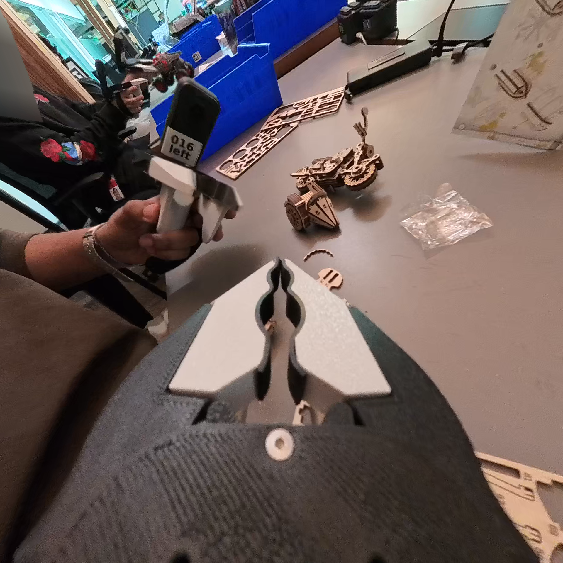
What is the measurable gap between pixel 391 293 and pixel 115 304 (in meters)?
0.49

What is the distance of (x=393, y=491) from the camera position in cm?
4.4

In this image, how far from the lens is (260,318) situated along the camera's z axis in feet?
0.32

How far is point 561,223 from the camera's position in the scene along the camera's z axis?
18.1 centimetres

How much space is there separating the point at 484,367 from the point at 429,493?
15.3cm

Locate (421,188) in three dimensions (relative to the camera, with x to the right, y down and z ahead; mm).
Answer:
(151, -100, 255)

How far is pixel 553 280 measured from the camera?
0.538 feet

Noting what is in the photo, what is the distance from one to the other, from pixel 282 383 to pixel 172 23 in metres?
2.74

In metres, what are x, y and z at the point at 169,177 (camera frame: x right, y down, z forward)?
(-0.080, -0.075, 0.169)

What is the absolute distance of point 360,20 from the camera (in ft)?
1.78

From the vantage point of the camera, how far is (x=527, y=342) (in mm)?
152

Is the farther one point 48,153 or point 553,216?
point 48,153

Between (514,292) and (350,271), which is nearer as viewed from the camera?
(514,292)

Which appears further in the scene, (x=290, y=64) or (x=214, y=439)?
(x=290, y=64)

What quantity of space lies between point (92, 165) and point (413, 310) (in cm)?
123.1

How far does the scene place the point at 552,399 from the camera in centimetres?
13.4

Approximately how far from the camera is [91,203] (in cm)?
107.3

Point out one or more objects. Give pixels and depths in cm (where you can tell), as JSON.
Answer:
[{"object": "instruction sheet", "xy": [517, 76], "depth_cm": 20.5}, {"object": "wooden motorcycle model", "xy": [338, 170], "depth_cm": 28.2}, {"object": "clear plastic bag", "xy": [444, 216]}, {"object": "wheel-and-cone sub-assembly", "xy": [310, 210], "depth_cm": 26.5}]
